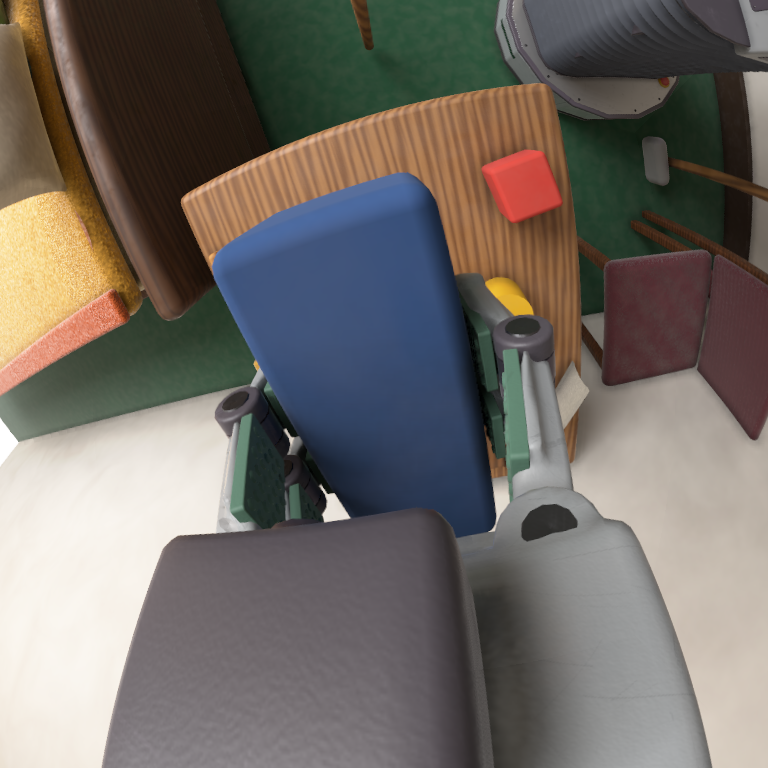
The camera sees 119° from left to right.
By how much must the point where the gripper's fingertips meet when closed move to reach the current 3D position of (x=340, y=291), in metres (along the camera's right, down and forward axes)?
(-0.013, -0.017, -0.057)

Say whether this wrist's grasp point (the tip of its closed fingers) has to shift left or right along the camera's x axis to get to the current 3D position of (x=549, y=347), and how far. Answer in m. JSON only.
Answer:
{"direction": "right", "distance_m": 0.037}

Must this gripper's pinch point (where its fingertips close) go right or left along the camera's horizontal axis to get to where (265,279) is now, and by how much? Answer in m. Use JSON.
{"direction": "left", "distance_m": 0.030}

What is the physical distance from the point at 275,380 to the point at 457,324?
48 millimetres

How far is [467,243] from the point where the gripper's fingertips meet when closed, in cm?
50.1

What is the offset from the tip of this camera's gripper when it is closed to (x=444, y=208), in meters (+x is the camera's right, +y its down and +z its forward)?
(0.092, -0.272, 0.397)

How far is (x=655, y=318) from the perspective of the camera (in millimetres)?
895

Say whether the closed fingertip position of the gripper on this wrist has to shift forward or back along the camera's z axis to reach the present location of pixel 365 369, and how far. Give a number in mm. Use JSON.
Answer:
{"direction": "back", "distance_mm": 45}

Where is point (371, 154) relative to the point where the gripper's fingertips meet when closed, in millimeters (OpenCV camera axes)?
(-22, -345, 354)

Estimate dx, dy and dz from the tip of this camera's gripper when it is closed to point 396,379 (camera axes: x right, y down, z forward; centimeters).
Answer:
(0.0, 0.2, -4.3)

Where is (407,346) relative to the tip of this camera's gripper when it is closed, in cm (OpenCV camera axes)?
(0.2, -0.6, -4.9)

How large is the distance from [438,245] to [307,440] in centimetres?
6.6

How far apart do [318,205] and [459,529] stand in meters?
0.120

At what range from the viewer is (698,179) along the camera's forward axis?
96.6cm

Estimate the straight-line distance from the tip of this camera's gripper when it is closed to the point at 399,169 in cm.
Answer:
48.9

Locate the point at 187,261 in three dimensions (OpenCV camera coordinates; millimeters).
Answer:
(-388, -242, 635)

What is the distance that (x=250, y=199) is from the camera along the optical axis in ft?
1.774

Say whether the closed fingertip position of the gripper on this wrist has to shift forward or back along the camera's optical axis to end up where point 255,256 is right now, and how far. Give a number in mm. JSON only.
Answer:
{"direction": "back", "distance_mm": 61}

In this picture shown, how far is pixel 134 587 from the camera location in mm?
921

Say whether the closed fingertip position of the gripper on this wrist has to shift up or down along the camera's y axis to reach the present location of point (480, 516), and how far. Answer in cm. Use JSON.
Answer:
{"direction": "down", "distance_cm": 5.2}
